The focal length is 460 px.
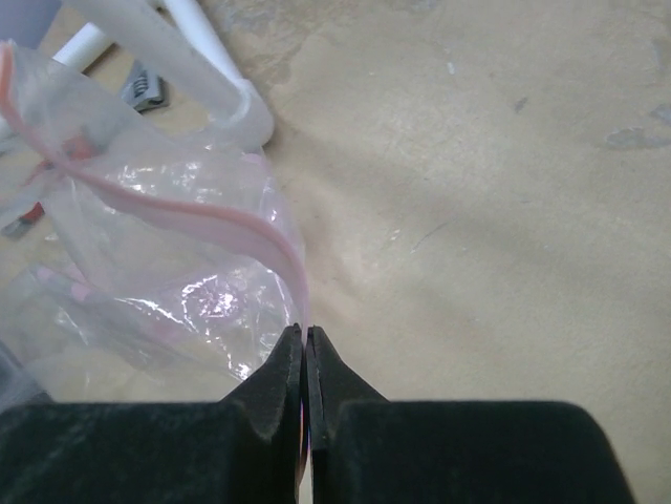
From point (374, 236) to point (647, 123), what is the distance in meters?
0.168

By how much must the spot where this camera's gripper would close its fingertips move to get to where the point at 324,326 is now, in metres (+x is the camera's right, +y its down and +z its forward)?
(0.002, 0.021, 0.157)

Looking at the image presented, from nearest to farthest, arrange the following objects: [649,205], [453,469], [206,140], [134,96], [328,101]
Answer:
[453,469]
[649,205]
[328,101]
[206,140]
[134,96]

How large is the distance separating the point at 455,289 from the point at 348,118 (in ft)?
0.468

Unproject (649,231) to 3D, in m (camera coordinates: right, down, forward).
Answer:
(0.170, -0.011, 0.255)

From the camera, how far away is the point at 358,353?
293mm

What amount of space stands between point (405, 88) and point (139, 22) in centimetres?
17.6

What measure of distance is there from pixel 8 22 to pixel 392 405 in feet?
1.991

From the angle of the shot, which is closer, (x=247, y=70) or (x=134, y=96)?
(x=247, y=70)

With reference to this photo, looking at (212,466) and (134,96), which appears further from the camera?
(134,96)

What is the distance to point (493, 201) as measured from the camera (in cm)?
28.5

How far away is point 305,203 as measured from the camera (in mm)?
326

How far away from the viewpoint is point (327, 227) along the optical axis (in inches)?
12.50

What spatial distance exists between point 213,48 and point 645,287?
0.330 meters

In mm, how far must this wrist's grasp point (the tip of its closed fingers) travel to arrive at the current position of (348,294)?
157

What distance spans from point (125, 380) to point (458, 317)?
26.8 cm

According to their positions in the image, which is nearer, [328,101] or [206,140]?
[328,101]

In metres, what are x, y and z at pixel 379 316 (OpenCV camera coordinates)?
(0.027, 0.041, 0.294)

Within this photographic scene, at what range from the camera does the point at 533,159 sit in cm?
28.2

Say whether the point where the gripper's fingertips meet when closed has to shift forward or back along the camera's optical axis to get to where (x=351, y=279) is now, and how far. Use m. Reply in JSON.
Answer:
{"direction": "forward", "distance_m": 0.157}

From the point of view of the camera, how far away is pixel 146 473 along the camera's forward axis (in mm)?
30

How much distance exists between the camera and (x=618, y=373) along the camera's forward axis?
0.807 feet

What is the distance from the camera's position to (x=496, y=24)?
0.307 metres

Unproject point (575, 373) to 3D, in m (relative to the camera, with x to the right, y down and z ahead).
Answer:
(0.130, 0.066, 0.252)

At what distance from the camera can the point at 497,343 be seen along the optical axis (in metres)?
0.268

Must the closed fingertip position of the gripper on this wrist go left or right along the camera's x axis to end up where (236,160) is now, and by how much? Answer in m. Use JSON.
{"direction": "left", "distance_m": 0.067}

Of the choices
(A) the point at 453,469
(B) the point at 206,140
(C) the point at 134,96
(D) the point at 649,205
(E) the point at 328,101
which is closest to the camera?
(A) the point at 453,469
